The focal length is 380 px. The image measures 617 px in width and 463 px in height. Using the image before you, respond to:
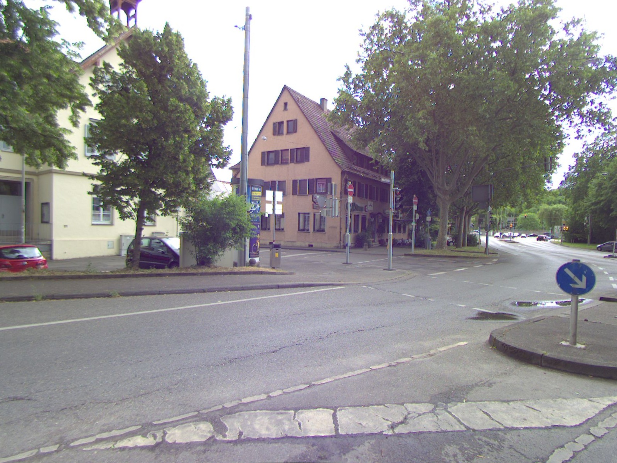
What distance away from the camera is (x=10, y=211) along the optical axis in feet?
69.7

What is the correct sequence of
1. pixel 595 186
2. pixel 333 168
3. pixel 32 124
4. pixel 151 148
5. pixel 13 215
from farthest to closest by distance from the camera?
pixel 595 186 > pixel 333 168 > pixel 13 215 > pixel 32 124 > pixel 151 148

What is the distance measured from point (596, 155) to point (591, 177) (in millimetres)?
13357

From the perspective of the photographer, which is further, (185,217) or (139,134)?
(185,217)

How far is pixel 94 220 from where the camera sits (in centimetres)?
2186

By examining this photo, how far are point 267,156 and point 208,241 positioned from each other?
2616 cm

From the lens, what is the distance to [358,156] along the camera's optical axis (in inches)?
1498

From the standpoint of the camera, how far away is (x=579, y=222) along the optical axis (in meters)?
80.4

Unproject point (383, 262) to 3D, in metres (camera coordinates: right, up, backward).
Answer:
(3.72, -1.50, -18.92)

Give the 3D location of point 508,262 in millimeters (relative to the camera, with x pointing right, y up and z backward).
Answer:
(10578, -1611, -20360)

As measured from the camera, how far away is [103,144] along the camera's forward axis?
10.7 m

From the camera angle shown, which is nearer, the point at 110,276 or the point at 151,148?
the point at 110,276

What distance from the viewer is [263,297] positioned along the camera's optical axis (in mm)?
8402

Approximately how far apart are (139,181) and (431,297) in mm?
9431

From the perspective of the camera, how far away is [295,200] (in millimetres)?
34710

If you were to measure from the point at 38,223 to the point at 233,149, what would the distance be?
16.2 meters

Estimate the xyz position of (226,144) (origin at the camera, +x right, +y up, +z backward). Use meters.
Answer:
(-2.51, 2.55, -11.55)

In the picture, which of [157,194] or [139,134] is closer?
[139,134]

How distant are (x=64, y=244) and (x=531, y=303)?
21.8 meters

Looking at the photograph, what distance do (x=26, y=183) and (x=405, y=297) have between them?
74.2ft

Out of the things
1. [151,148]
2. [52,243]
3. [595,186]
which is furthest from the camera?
[595,186]

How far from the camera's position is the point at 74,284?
8271mm

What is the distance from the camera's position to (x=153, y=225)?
2447 centimetres
